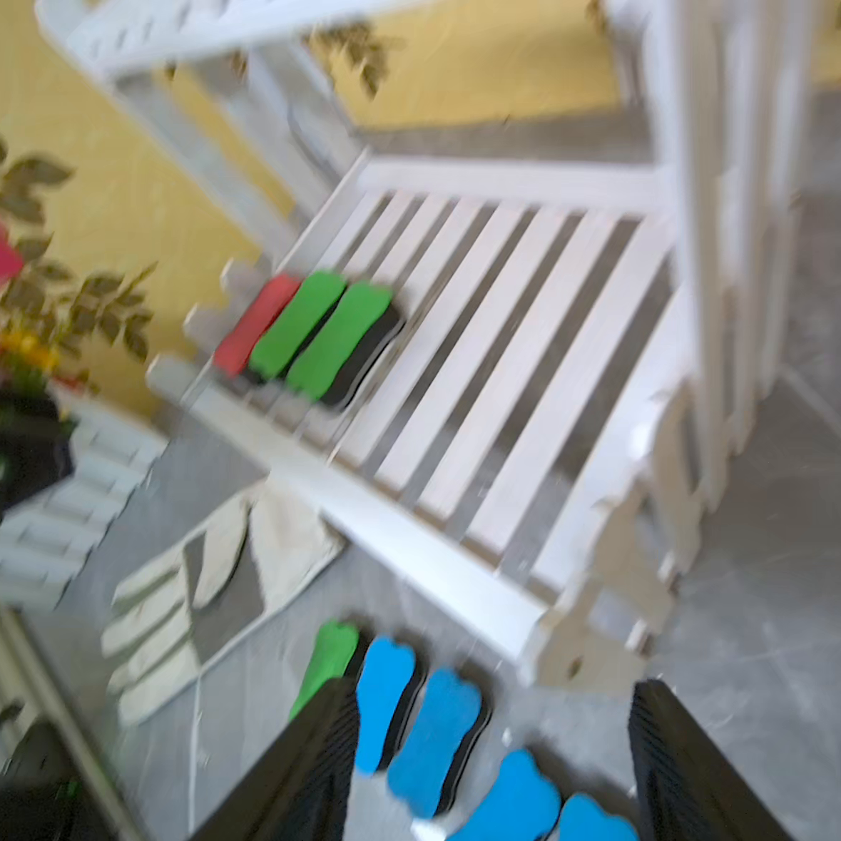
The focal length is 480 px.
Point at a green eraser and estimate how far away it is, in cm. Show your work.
Position in the image: (320, 292)
Edge pixels: (257, 374), (334, 274)
Apparent size = sqrt((334 - 257)^2 + (374 - 274)^2) = 126 px
True size ≈ 7.2 cm
Depth = focal length * true size / apparent size = 480 * 7.2 / 126 = 27.4 cm
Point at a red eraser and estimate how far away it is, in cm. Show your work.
Position in the image: (277, 292)
Edge pixels: (222, 369), (292, 276)
Apparent size = sqrt((292 - 222)^2 + (369 - 276)^2) = 116 px
True size ≈ 7.1 cm
Depth = focal length * true size / apparent size = 480 * 7.1 / 116 = 29.4 cm
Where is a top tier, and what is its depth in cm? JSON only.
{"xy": [125, 37], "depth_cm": 19.9}
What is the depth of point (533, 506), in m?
0.209
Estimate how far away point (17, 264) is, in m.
0.526
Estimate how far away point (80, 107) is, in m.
0.536
